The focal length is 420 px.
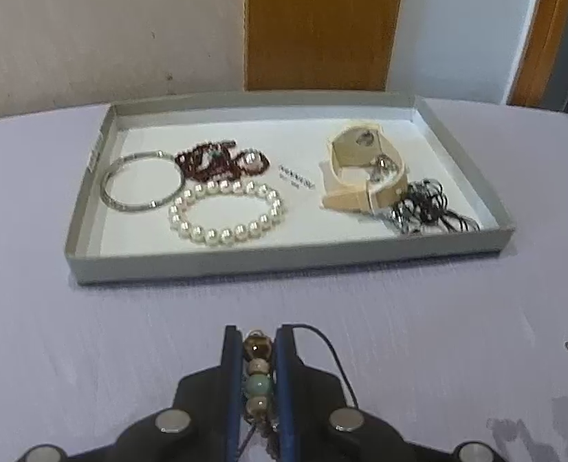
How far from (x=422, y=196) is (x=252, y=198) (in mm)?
128

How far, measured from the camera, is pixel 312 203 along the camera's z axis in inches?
12.29

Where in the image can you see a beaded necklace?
(258,382)

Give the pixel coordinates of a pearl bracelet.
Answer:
(227, 213)

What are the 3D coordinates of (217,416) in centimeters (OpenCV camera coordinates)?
(-1.4, 4.0, 8.3)

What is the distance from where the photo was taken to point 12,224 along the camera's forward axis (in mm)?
278

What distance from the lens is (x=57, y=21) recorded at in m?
0.363

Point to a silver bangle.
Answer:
(142, 189)

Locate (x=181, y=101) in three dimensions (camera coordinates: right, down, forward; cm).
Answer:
(-9.4, -11.9, 36.8)

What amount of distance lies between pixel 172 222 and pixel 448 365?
19.8 centimetres

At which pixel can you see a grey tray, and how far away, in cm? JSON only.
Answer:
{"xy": [287, 261], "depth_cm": 25.3}

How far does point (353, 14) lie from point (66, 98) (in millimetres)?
335

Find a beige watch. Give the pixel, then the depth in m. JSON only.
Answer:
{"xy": [359, 172], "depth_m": 0.344}

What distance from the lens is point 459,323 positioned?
0.244m

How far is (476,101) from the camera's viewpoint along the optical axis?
517mm

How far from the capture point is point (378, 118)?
1.340 feet

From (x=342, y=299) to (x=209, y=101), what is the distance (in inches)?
8.90

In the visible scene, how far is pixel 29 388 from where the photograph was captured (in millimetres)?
191

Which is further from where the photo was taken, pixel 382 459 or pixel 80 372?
pixel 80 372

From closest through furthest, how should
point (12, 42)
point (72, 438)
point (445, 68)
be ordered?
point (72, 438) < point (12, 42) < point (445, 68)

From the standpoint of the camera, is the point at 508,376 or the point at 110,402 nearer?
the point at 110,402

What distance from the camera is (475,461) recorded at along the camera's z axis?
0.211ft
